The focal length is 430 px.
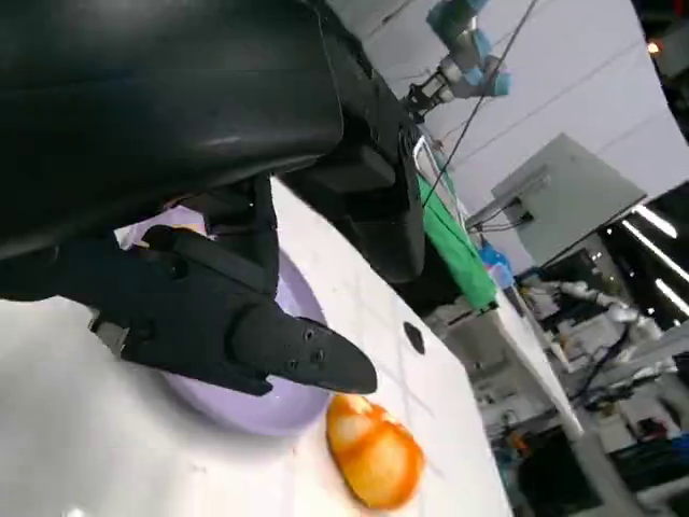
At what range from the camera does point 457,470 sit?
0.515 m

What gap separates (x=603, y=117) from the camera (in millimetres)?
2116

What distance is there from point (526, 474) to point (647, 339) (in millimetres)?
1013

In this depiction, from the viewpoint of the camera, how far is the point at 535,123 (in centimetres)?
212.7

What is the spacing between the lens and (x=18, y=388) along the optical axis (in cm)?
19.0

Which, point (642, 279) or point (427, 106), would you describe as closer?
point (427, 106)

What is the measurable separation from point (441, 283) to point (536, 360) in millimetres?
526

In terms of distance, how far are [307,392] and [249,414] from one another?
6.7 cm

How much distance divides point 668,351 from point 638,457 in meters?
3.678

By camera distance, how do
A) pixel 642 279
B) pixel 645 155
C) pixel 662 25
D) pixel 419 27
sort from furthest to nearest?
pixel 642 279 > pixel 662 25 > pixel 645 155 > pixel 419 27

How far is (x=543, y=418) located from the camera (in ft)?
8.384

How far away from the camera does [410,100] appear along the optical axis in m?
1.298

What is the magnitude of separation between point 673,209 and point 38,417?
5651mm

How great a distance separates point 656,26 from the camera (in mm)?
4088

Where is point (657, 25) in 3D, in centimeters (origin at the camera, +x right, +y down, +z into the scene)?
(298.7, -229.6, 408.2)

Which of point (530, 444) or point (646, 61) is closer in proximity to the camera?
point (646, 61)

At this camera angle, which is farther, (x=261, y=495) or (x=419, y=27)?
(x=419, y=27)

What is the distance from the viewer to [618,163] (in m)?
2.240

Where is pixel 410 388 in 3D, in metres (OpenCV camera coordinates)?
(0.077, 0.165, 0.545)

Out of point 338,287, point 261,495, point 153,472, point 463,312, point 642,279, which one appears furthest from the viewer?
point 642,279

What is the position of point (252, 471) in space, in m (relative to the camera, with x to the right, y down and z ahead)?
(-0.062, 0.135, 0.268)

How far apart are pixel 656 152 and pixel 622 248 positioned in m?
3.317

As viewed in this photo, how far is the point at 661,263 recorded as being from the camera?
4.732 meters
